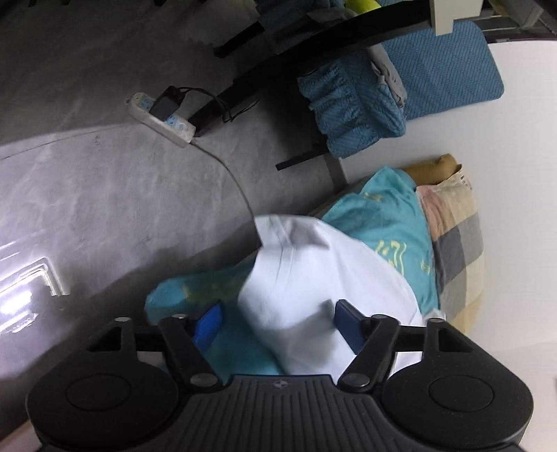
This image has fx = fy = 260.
(1) From the camera, how far is the checked pillow at <456, 236>?
A: 77.2 centimetres
B: 118.7 centimetres
Solution: A
(2) From the camera, how far is the blue knitted cover at <352, 108>?
A: 60.6 centimetres
B: 28.8 centimetres
Solution: A
(3) From the camera, how far is the power strip at <175, 131>?
A: 20.9 centimetres
B: 33.9 centimetres
C: 55.1 centimetres
D: 89.5 centimetres
Solution: C
(4) From the camera, how far is the grey floor at <104, 180>?
A: 62.1 centimetres
B: 44.2 centimetres
Solution: B
(5) From the camera, how far is the spot at pixel <434, 167>?
A: 82.6 centimetres
B: 47.4 centimetres
Solution: A
(6) From the camera, how far is the spot at pixel <453, 280>?
A: 77.3 centimetres
B: 164.7 centimetres
C: 350.7 centimetres
Solution: A
(7) Judging from the image, how far is the checked pillow at <456, 236> from the spot at pixel <453, 280>?
A: 31.4 centimetres
B: 15.4 centimetres
C: 3.7 centimetres
D: 7.6 centimetres
Solution: B
